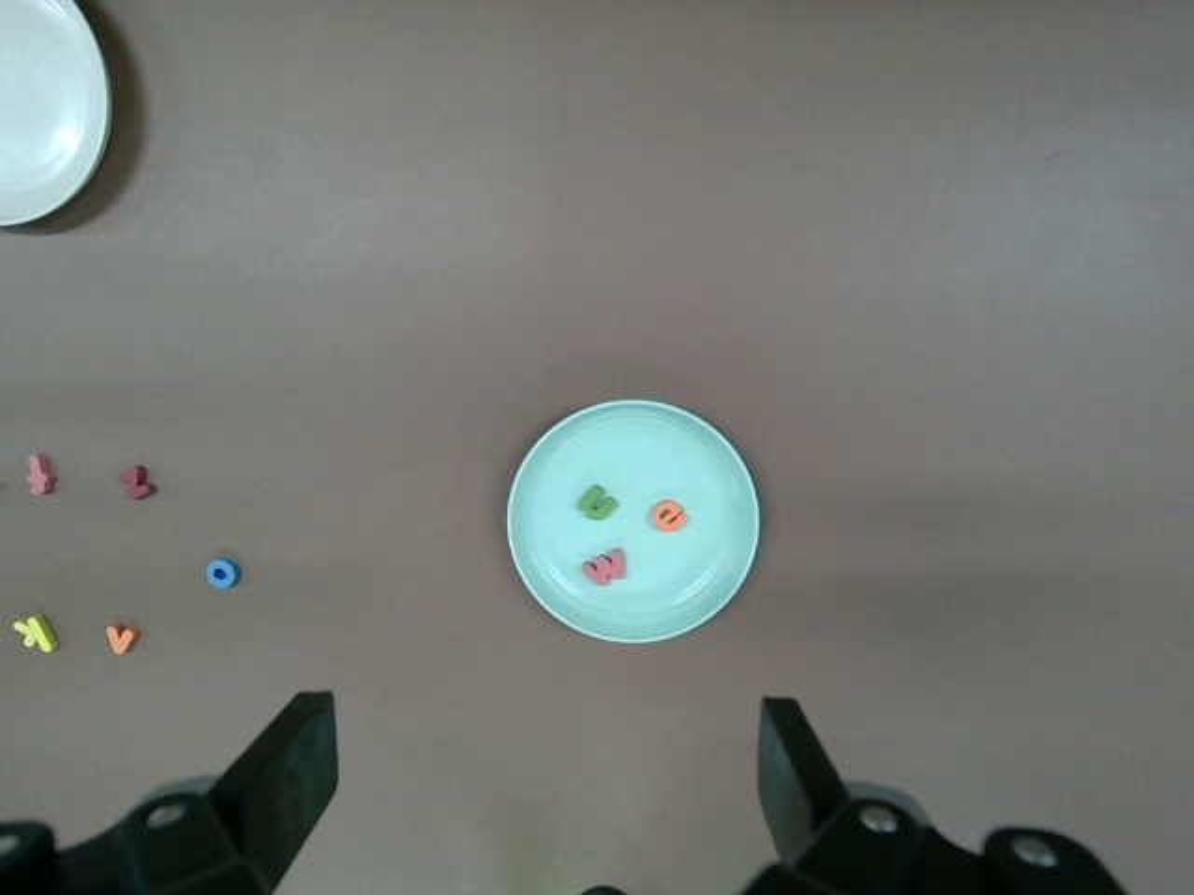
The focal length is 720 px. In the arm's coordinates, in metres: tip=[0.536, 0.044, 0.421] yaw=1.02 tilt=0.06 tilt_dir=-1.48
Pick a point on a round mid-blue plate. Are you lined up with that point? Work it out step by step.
Round mid-blue plate: pixel (644, 452)
Going straight down, the gripper lands at: (608, 445)
Gap right in the picture ≈ 0.028 m
Gap up in the picture ≈ -0.005 m
Picture right, in the arm's axes = (cos(yaw), sin(yaw)) = (cos(1.02), sin(1.02)) = (0.523, 0.852)
Picture up, in the arm's axes = (-sin(yaw), cos(yaw)) = (-0.852, 0.523)
Move = gap right × picture right + gap up × picture up = 0.028 × (0.523, 0.852) + (-0.005) × (-0.852, 0.523) = (0.019, 0.021) m
New position = tip + move = (0.536, 0.044) + (0.019, 0.021) = (0.555, 0.065) m
Distance to move = √(0.019² + 0.021²) = 0.028 m
Lined up (within 0.02 m)? 0.028 ≥ 0.02, so no
